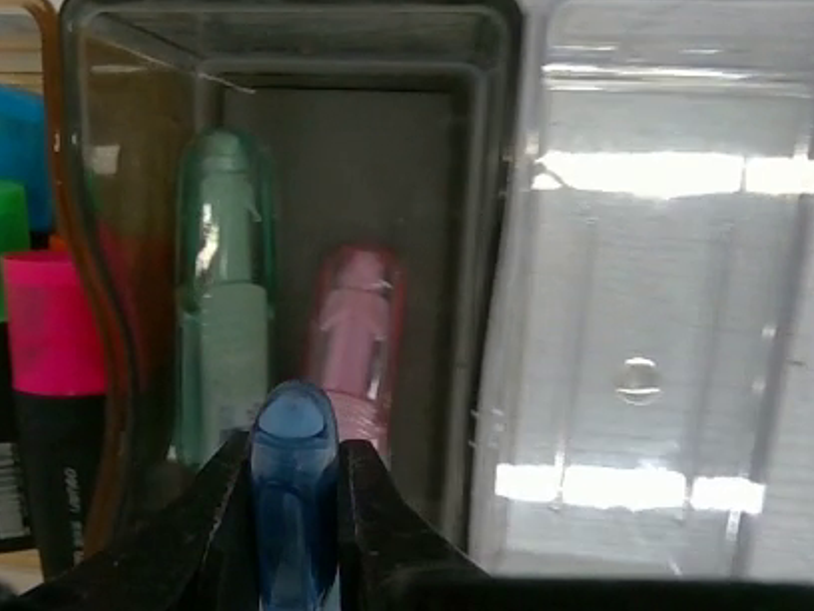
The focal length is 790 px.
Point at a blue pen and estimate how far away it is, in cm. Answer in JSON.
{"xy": [296, 430], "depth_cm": 12.7}
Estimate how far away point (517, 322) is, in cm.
20.0
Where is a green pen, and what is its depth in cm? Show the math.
Location: (224, 184)
Edge pixels: (178, 296), (271, 297)
Size in pixels = sqrt((271 - 178)^2 + (297 - 296)^2) = 93 px
Actual size ≈ 2.3 cm
Distance from the camera = focal length * actual size / size in pixels = 790 * 2.3 / 93 = 19.5 cm
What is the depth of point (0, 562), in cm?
23.9
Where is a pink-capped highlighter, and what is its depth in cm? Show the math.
Location: (362, 284)
Edge pixels: (312, 344), (395, 353)
Size in pixels = sqrt((395 - 312)^2 + (353 - 344)^2) = 83 px
Actual size ≈ 2.1 cm
Distance from the camera = focal length * actual size / size in pixels = 790 * 2.1 / 83 = 20.0 cm
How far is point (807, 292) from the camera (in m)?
0.19
